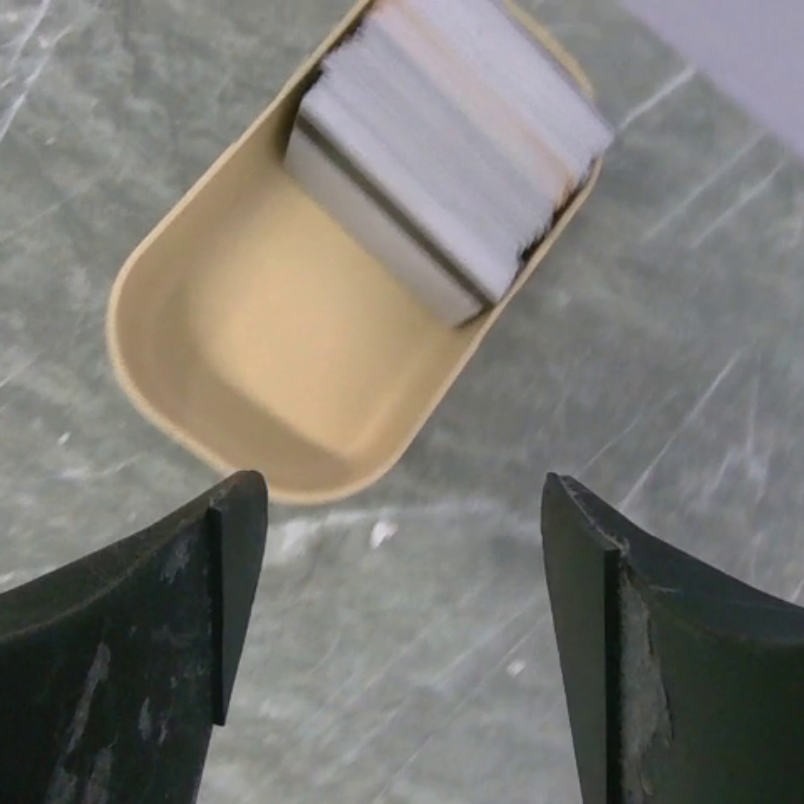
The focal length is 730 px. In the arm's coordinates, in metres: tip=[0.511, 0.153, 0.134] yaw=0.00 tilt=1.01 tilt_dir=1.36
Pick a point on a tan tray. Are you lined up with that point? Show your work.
Tan tray: at (285, 360)
Spot straight below the gripper: (318, 483)
Offset right in the picture ≈ -0.010 m
Offset up in the picture ≈ 0.044 m
Picture right, in the arm's axes = (cos(yaw), sin(yaw)) = (cos(0.00), sin(0.00)) = (1.000, 0.000)
Picture up, in the arm's axes = (-sin(yaw), cos(yaw)) = (0.000, 1.000)
Move = offset right * picture right + offset up * picture up = -0.010 * (1.000, 0.000) + 0.044 * (0.000, 1.000) = (-0.010, 0.044) m
New position = tip + move = (0.511, 0.153) + (-0.010, 0.044) = (0.501, 0.197) m
Distance to move = sqrt((-0.010)^2 + 0.044^2) = 0.045 m
Lined up (within 0.02 m)? 0.045 >= 0.02, so no
